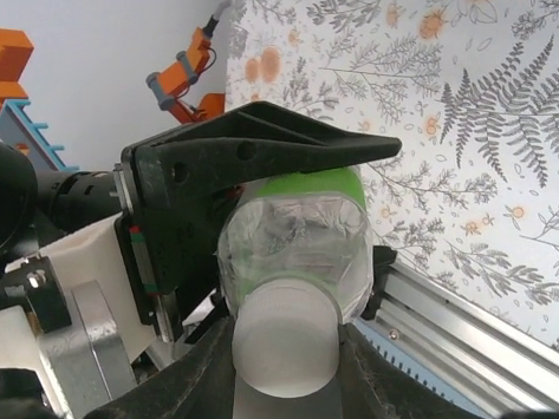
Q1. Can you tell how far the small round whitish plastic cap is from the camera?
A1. It's about 13.4 centimetres away.

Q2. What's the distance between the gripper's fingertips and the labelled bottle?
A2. Something like 3.3 centimetres.

